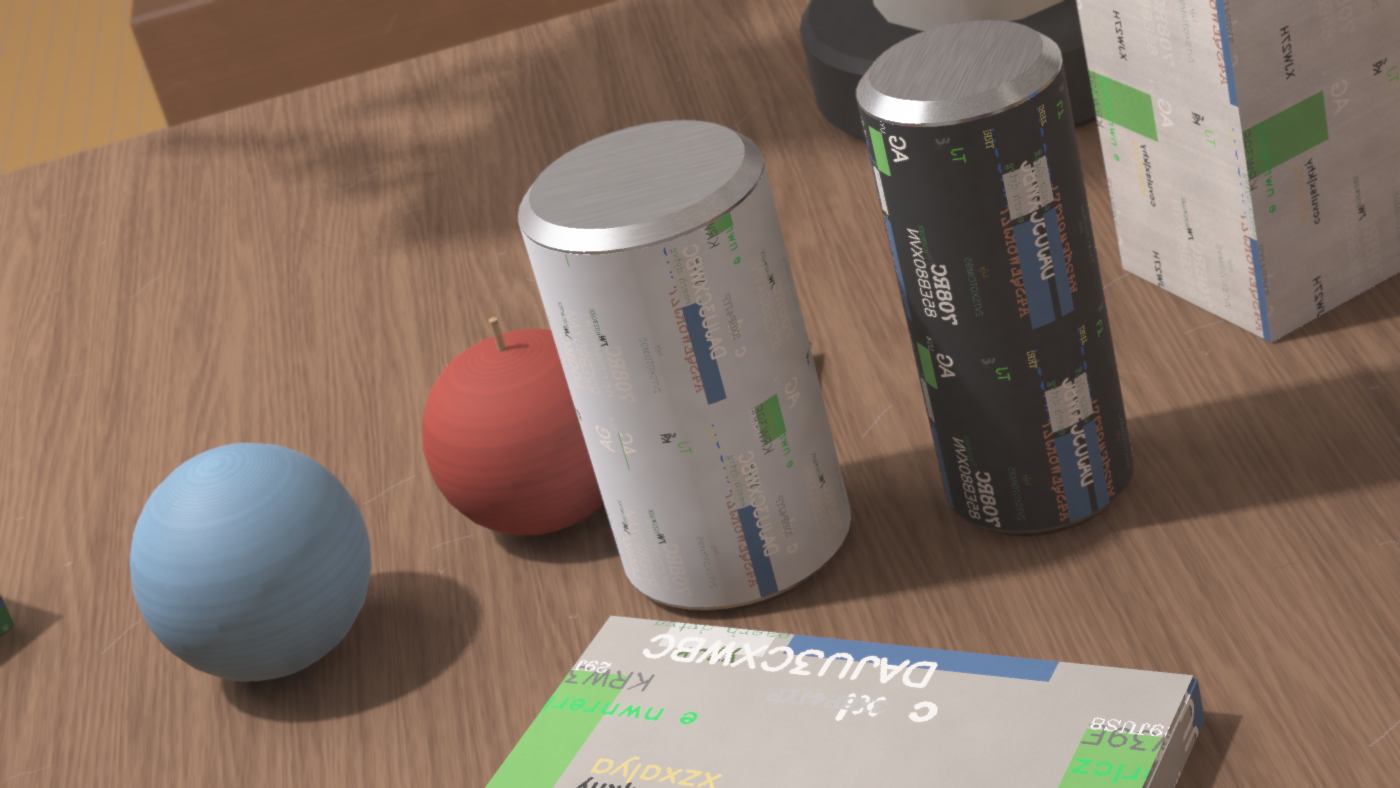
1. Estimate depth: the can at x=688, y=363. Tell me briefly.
67.4 cm, roughly.
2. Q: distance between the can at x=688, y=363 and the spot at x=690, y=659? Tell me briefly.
approx 7.7 cm
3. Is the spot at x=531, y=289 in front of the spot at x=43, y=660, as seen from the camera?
No.
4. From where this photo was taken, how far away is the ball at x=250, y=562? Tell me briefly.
Around 70.1 cm.
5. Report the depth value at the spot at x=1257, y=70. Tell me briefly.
I'd say 72.8 cm.
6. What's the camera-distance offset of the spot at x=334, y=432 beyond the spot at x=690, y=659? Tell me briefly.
Depth difference is 17.4 cm.
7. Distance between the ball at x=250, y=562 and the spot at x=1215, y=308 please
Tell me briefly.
Roughly 29.7 cm in a straight line.
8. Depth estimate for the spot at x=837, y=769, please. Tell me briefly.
63.0 cm.
